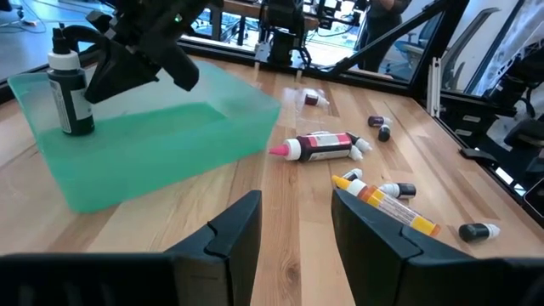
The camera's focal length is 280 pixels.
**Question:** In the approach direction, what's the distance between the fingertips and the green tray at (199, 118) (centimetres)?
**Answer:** 32.8 cm

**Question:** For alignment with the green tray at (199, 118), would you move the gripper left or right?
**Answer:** left

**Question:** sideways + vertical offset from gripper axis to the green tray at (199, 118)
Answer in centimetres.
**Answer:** left by 12.8 cm, down by 3.7 cm

